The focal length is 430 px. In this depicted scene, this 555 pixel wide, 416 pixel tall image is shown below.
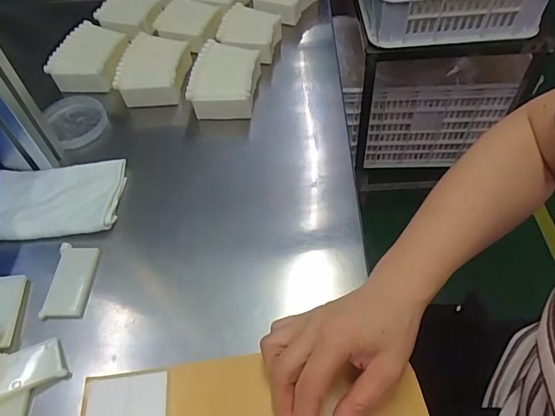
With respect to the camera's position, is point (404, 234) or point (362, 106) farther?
point (362, 106)

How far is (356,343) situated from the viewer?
0.31m

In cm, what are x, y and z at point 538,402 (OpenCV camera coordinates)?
(20.2, 15.1, 33.1)

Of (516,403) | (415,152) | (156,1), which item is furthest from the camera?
(415,152)

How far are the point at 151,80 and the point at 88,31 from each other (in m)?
0.20

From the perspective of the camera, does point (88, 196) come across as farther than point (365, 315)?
Yes

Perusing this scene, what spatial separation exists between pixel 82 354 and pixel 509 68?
1143mm

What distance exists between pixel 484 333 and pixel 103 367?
1.478 feet

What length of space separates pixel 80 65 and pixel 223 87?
0.35m

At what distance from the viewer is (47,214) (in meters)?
0.47

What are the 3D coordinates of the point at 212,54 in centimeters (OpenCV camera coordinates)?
(-9.1, -21.4, 59.3)

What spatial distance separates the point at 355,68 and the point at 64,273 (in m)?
0.93

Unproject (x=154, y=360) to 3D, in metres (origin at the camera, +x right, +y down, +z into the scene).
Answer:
(-0.108, 0.134, 0.374)

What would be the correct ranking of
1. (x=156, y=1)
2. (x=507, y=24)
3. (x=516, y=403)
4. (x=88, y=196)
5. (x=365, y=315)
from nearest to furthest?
(x=365, y=315) < (x=516, y=403) < (x=88, y=196) < (x=156, y=1) < (x=507, y=24)

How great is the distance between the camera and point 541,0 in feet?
2.59

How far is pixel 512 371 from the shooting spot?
410mm

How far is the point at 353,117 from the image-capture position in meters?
1.13

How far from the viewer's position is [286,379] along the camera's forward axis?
1.049 feet

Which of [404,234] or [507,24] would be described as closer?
[404,234]

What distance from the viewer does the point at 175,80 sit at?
0.57 metres

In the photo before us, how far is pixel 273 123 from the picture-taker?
57.6 centimetres

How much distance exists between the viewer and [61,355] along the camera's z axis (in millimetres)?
380

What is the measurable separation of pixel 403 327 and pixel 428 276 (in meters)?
0.05
